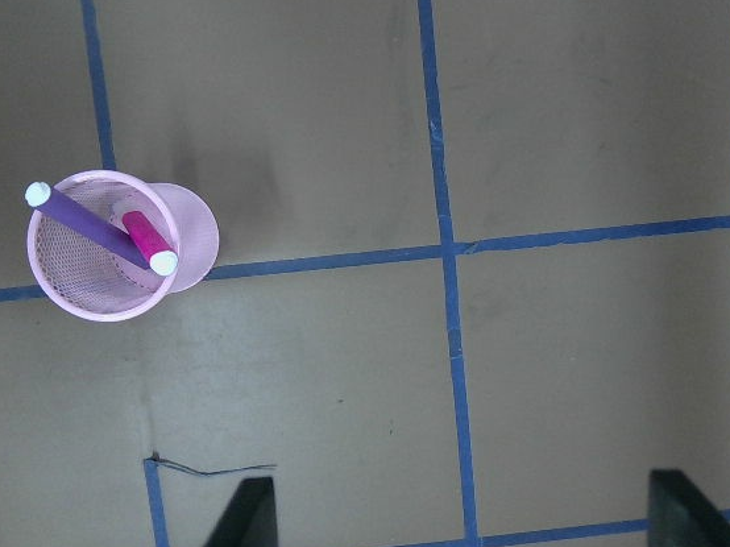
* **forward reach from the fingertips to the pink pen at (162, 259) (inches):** 8.0
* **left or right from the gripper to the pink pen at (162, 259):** left
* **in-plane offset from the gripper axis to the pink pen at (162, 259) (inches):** 6.2 left, 1.6 up
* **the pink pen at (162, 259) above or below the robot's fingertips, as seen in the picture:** above
